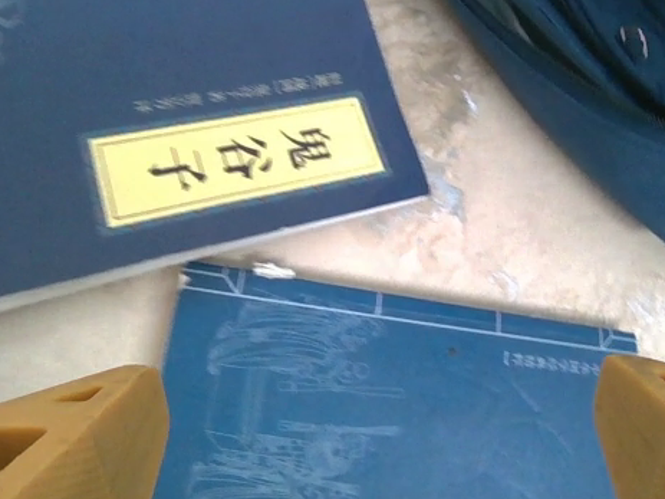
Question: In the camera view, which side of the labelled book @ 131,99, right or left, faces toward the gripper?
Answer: right

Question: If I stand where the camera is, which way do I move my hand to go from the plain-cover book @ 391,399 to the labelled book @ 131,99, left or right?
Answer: left

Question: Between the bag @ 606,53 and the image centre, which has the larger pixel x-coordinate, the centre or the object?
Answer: the object

